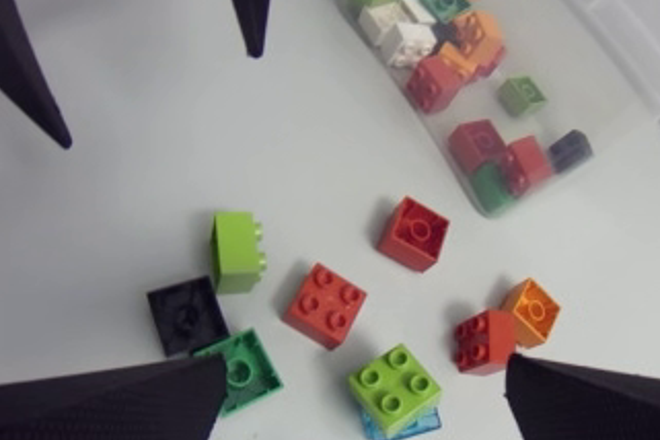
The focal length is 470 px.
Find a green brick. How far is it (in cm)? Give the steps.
Position in the image: (393, 385)
Opposite edges: (366, 409), (423, 368)
Apparent size = √((423 − 366)² + (409 − 368)²) = 70 px
Actual size ≈ 3.2 cm
Distance = focal length × actual size / apparent size = 470 × 3.2 / 70 = 21.5 cm
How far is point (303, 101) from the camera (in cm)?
30.8
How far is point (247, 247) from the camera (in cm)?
21.7
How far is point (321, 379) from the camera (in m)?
0.23
